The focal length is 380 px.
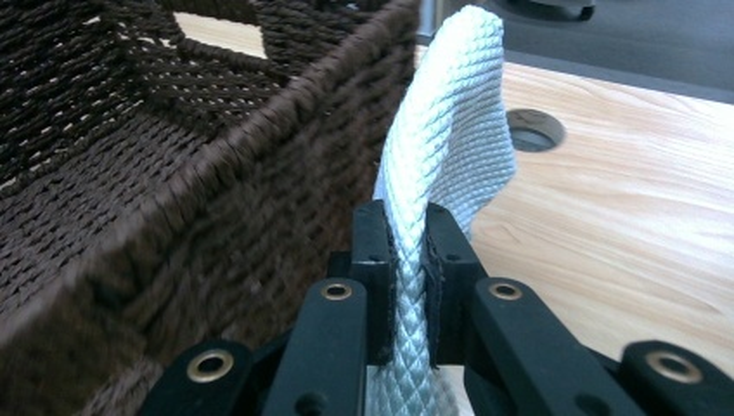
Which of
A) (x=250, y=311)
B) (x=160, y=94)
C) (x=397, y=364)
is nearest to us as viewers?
(x=397, y=364)

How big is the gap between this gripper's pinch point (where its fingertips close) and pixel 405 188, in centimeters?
2.1

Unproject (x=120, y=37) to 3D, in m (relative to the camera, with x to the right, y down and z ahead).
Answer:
(-0.186, -0.129, 0.282)

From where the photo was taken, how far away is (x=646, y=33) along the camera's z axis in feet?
4.653

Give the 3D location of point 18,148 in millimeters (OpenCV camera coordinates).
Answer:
(-239, -41, 257)

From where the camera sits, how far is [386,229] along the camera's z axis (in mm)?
92

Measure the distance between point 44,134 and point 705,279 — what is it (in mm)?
415

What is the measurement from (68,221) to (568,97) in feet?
1.189

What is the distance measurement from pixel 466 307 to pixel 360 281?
0.022 metres

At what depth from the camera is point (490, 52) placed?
0.107m

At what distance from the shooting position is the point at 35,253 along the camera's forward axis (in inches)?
8.79

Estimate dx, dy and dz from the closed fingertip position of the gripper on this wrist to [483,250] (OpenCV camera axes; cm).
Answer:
(5.6, 1.7, 9.7)

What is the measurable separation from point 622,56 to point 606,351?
60.96 inches

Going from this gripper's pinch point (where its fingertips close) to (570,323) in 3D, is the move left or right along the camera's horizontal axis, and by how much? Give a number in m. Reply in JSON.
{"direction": "right", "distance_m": 0.089}

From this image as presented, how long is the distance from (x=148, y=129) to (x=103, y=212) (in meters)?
0.081

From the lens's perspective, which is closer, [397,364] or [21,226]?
[397,364]

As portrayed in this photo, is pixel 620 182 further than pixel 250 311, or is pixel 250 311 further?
pixel 620 182

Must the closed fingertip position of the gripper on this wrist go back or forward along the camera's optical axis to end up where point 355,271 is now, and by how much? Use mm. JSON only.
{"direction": "back", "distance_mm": 35}

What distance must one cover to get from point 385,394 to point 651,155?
0.255 metres

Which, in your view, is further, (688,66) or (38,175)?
(688,66)

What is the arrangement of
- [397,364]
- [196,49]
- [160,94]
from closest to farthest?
[397,364] → [196,49] → [160,94]

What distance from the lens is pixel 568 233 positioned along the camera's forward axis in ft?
0.693

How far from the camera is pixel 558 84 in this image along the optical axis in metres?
0.303

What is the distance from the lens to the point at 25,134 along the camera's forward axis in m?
0.258

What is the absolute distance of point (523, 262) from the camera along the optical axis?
20.2cm

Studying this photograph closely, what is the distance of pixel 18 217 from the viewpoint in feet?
0.798

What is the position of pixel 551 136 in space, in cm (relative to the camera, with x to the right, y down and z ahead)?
(13.1, -5.0, 26.5)
